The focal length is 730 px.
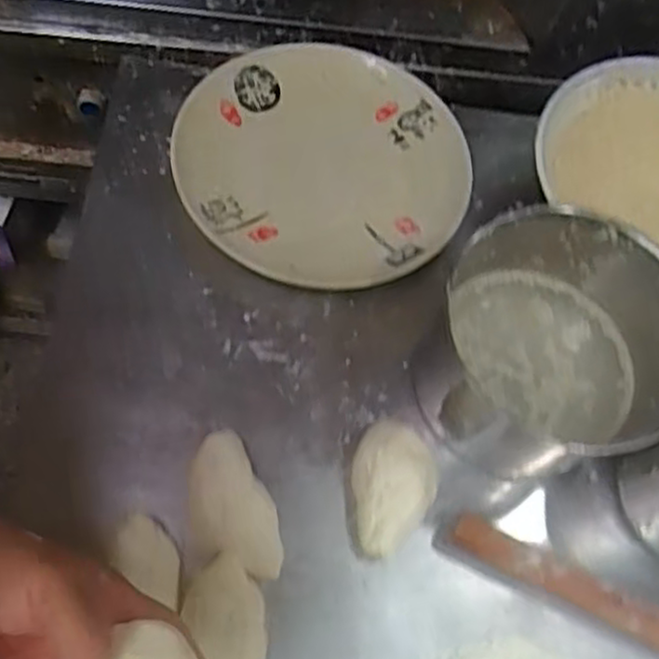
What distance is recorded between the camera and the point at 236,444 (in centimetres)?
51.2

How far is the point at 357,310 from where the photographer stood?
59.7 cm

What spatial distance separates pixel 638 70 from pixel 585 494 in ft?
1.209

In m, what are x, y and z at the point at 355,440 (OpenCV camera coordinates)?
(0.018, 0.086, 0.553)

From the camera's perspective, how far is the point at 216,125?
657mm

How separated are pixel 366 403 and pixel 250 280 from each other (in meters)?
0.136

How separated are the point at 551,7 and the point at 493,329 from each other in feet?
1.026

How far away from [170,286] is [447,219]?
0.240 metres

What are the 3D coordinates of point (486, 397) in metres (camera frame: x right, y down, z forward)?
(0.113, 0.052, 0.548)

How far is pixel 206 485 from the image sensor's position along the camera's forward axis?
503mm

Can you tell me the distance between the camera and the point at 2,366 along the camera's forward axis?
134.4 cm

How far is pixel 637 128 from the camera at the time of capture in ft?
2.220

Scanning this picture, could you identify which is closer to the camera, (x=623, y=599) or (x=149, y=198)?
(x=623, y=599)

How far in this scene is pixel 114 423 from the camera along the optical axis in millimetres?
532

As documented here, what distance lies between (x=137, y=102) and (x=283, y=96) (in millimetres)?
131

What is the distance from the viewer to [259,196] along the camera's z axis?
630 mm

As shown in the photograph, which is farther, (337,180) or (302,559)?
(337,180)

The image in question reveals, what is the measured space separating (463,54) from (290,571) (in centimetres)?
51.7

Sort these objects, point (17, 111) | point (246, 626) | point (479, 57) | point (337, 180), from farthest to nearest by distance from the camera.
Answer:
point (17, 111), point (479, 57), point (337, 180), point (246, 626)

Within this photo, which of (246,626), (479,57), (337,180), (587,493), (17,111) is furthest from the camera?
(17,111)

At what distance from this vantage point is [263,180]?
0.642m

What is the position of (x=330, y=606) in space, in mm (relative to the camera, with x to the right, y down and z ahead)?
(1, 195, 494)

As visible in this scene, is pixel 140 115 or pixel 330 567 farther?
pixel 140 115
